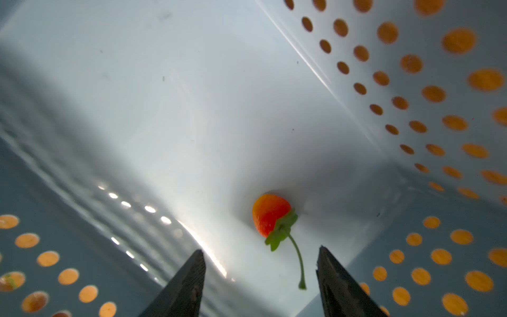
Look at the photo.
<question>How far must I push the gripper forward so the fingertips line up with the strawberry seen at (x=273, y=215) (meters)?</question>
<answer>That'd be 0.029 m.</answer>
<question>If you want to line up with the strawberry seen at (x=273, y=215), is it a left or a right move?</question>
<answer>I'd say right.</answer>
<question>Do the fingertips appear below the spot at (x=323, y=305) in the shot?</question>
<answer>No.</answer>
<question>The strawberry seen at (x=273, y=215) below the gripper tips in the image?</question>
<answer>No.</answer>
